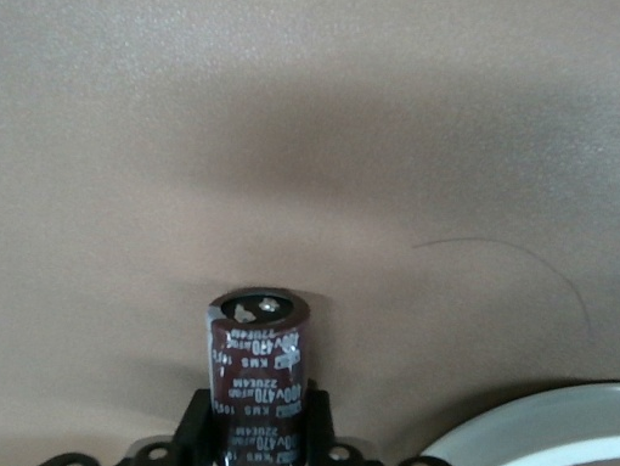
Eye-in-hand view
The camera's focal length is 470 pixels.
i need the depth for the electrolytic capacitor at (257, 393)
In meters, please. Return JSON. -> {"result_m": 0.13}
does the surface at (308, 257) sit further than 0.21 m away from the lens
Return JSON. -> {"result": false}
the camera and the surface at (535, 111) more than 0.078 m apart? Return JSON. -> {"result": true}
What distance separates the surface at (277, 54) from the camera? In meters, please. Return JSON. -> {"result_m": 0.13}
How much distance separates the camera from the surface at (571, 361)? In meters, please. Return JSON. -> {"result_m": 0.15}
